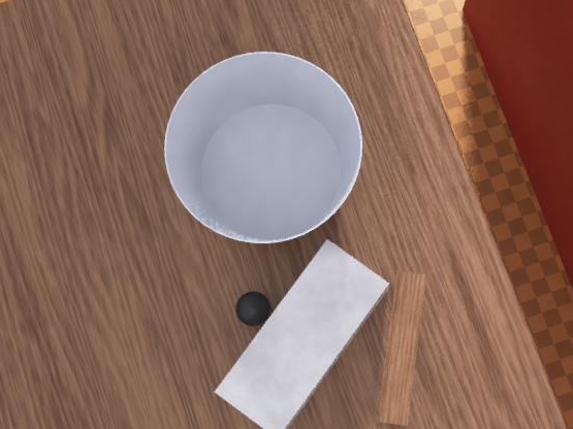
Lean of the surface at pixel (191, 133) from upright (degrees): 11°
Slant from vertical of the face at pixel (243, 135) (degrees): 90°
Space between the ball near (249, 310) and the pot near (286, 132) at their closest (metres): 0.057 m
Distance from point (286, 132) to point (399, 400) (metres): 0.342 m
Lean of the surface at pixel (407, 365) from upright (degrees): 90°
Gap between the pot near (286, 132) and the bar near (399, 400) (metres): 0.105 m
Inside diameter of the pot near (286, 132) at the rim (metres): 0.208 m
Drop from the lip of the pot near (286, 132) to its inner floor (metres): 0.118 m
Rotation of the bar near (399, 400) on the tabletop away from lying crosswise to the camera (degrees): 81°
